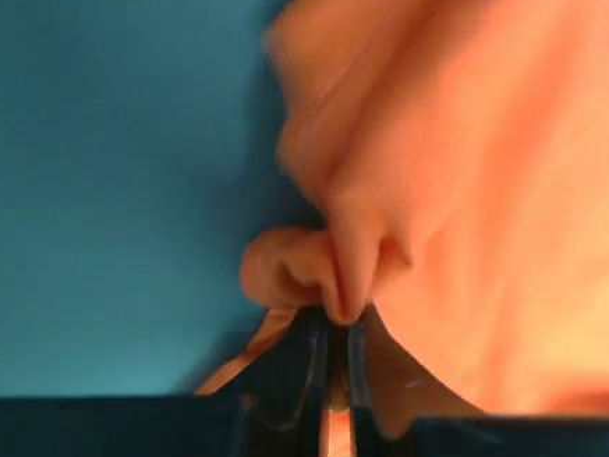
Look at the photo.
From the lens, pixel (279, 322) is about 5.7 inches away.
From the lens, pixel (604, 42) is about 5.4 inches away.
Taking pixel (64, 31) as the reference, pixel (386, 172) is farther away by 1.4 inches.
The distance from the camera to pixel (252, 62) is 4.4 inches.
